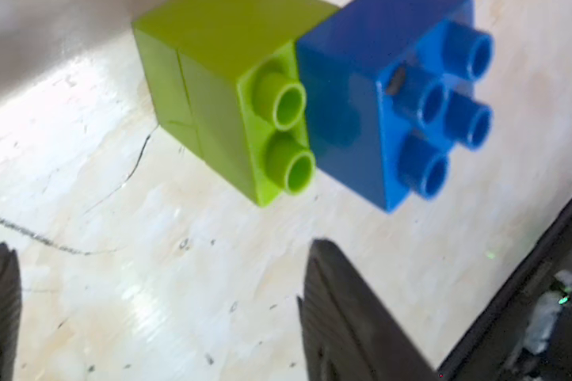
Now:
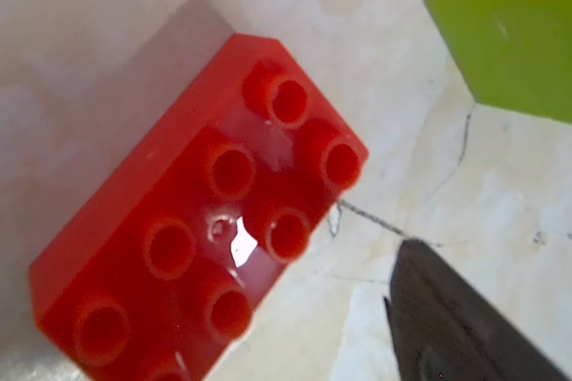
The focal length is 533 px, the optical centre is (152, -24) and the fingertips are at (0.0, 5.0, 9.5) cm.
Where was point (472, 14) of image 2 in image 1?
[167, 50]
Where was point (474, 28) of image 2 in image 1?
[166, 63]
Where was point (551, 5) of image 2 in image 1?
[218, 74]
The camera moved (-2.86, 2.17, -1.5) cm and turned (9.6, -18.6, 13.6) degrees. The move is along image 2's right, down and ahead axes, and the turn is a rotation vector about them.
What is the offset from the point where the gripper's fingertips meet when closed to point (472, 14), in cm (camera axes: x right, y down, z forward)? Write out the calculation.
In image 1: (167, 50)
Lens distortion: small
Corrected for the turn = (167, 50) rotated by (-9.6, 18.6, -13.6) degrees = (382, 124)
Parallax in y = 124 - 14 = 110 px
Pixels from centre = 124 - (-24) = 148 px
Depth = (focal length * move down - pixels from centre * move ahead) / parallax = (533 * 2.17 - 148 * (-1.5)) / 110 = (1156.61 - (-222)) / 110 = 1378.61 / 110 = 12.5 cm
Right of the camera = (x - centre x) * depth / focal length = (472 - 152) * 12.5 / 533 = 7.5 cm
Down from the camera = (y - centre y) * depth / focal length = (14 - (-24)) * 12.5 / 533 = 0.9 cm
From the fingertips = (right, down, depth) - fingertips = (7.5, 0.9, 12.5) - (0.0, 5.0, 9.5) = (7.5, -4.1, 3.0) cm
Between the fingers? no
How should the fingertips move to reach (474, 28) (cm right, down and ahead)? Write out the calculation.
In image 1: (166, 63)
Lens distortion: small
Corrected for the turn = (166, 63) rotated by (-9.6, 18.6, -13.6) degrees = (385, 139)
Parallax in y = 139 - 28 = 111 px
Pixels from centre = 139 - (-24) = 163 px
Depth = (focal length * move down - pixels from centre * move ahead) / parallax = (533 * 2.17 - 163 * (-1.5)) / 111 = (1156.61 - (-244.5)) / 111 = 1401.11 / 111 = 12.6 cm
Right of the camera = (x - centre x) * depth / focal length = (474 - 152) * 12.6 / 533 = 7.6 cm
Down from the camera = (y - centre y) * depth / focal length = (28 - (-24)) * 12.6 / 533 = 1.2 cm
From the fingertips = (right, down, depth) - fingertips = (7.6, 1.2, 12.6) - (0.0, 5.0, 9.5) = (7.6, -3.8, 3.1) cm
Between the fingers? no
